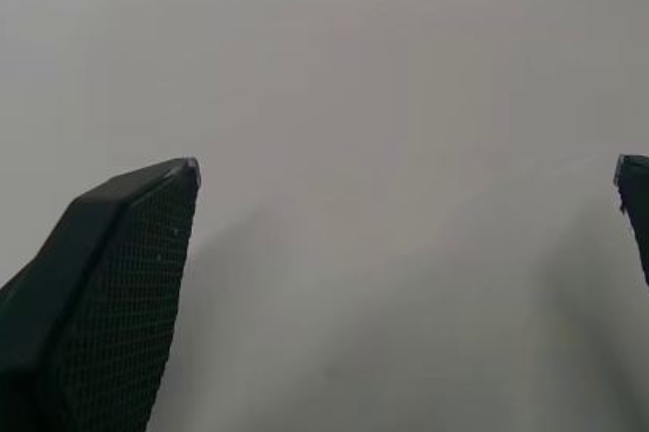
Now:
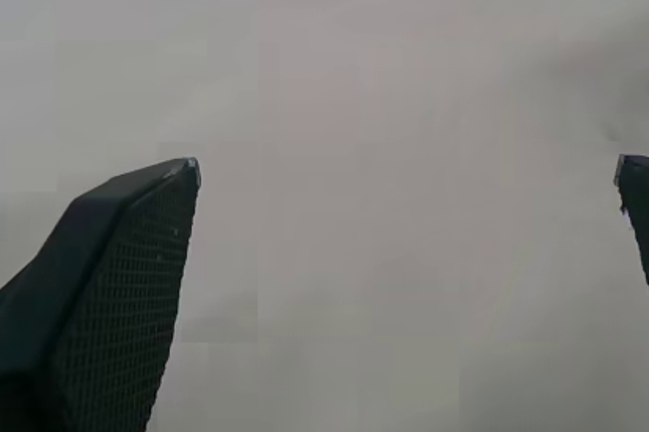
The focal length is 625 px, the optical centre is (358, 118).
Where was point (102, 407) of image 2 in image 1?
on the gripper
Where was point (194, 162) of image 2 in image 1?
on the gripper
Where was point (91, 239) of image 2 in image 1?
on the gripper
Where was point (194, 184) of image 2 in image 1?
on the gripper
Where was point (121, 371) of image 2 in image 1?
on the gripper
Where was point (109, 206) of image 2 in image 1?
on the gripper
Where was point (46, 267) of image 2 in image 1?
on the gripper
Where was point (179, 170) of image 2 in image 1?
on the gripper
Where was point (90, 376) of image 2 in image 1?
on the gripper
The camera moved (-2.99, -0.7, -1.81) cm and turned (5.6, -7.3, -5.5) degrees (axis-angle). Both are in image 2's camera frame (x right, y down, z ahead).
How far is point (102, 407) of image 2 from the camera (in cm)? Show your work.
Same point in image 1: it moves with the camera, so can't triangulate
Depth: about 6.6 cm
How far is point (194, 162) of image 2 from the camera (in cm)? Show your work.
Same point in image 1: it moves with the camera, so can't triangulate
Depth: about 10.4 cm
